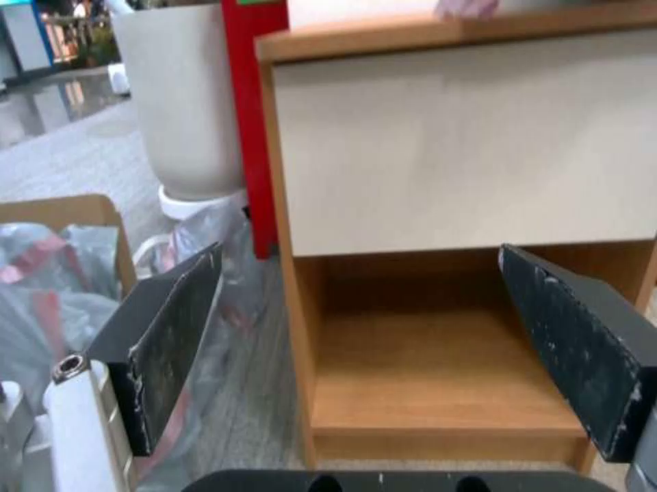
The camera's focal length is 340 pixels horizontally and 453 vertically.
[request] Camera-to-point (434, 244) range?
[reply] The camera is 34.3 centimetres from point (434, 244).
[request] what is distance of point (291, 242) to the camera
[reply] Somewhere near 34.8 centimetres.
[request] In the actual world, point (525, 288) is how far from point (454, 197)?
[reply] Straight line: 22.7 centimetres.
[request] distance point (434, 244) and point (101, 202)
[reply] About 69.9 centimetres apart.
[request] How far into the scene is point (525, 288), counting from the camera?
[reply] 10.5 centimetres or so.
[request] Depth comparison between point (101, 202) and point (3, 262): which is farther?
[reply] Looks like point (101, 202).
